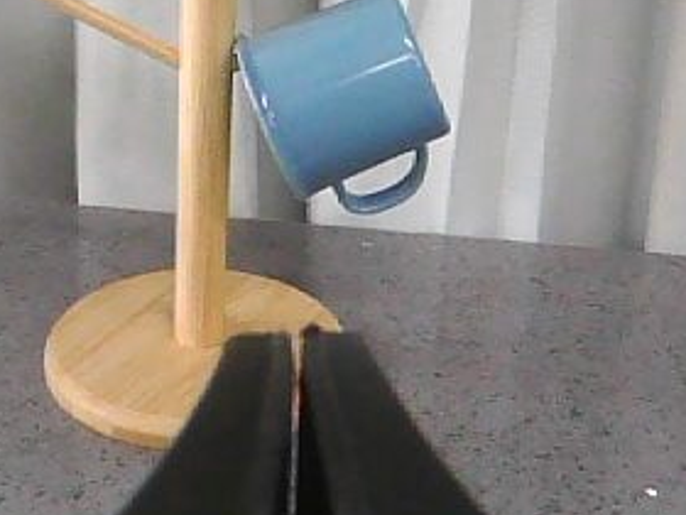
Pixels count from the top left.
pixel (258, 25) distance from lens: 65.4cm
spatial distance pixel (251, 317) to pixel (133, 366): 6.4cm
estimated depth of pixel (417, 359): 54.9cm
estimated 3D distance, pixel (496, 114) to pixel (258, 25): 13.9cm
pixel (99, 361) z distance from camera: 51.0cm
pixel (278, 486) or pixel (496, 114) in front: pixel (278, 486)
